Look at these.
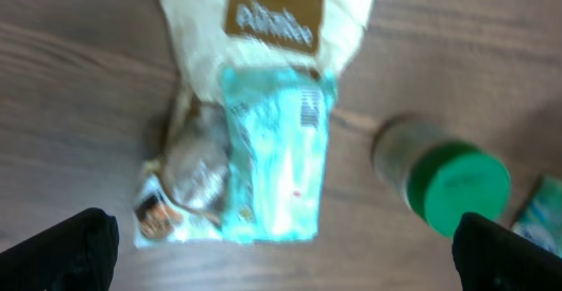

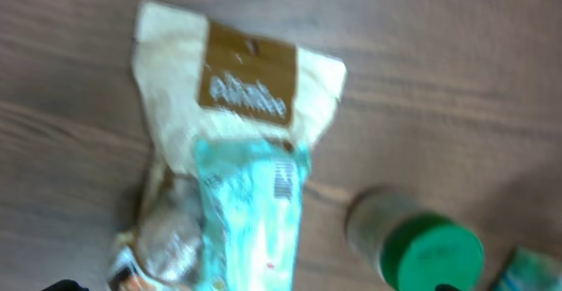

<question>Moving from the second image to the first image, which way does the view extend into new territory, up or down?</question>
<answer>Down.</answer>
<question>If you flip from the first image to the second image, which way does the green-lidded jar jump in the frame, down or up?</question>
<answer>Down.</answer>
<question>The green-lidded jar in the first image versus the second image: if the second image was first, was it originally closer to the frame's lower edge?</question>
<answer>Yes.</answer>
